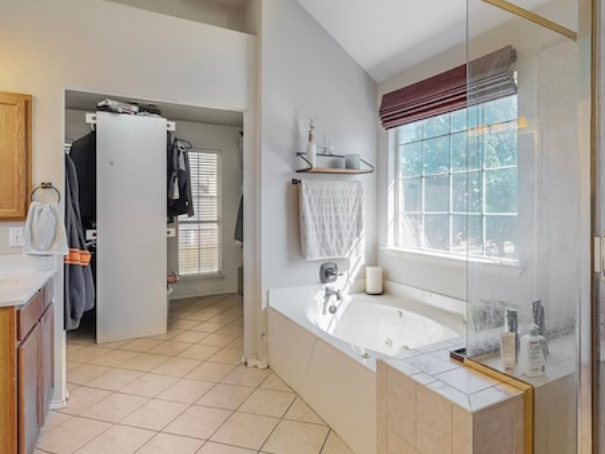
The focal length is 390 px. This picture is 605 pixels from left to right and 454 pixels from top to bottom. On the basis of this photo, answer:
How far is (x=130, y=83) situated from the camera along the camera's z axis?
270 centimetres

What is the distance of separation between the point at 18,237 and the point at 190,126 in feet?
9.08

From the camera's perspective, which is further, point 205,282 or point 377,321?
point 205,282

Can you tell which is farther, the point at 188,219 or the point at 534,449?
the point at 188,219

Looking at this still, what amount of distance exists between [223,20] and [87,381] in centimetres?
306

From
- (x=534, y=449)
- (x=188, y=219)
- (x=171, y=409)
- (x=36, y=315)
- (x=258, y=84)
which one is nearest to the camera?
(x=534, y=449)

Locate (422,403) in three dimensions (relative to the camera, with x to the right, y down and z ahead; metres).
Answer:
(0.44, 0.65, 1.45)

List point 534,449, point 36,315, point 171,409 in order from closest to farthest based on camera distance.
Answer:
point 534,449, point 36,315, point 171,409

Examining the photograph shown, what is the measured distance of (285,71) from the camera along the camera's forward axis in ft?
10.0

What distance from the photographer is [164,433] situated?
2244 mm

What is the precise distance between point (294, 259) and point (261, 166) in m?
0.79

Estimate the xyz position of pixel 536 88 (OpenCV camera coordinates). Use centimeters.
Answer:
(105, -62, 167)

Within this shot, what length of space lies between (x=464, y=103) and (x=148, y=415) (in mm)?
2860

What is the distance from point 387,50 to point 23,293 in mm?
2913

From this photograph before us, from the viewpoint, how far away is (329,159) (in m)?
3.28

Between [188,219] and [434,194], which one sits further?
[188,219]

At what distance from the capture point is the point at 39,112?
8.02ft

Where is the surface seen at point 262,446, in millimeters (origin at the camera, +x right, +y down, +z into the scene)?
(-205, 1143, 2107)

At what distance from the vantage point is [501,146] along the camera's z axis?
173cm

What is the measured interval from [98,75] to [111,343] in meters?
2.25

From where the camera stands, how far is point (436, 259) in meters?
2.99

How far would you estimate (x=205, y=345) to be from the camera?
3512 mm

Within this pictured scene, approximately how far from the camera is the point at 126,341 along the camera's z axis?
3.58 m
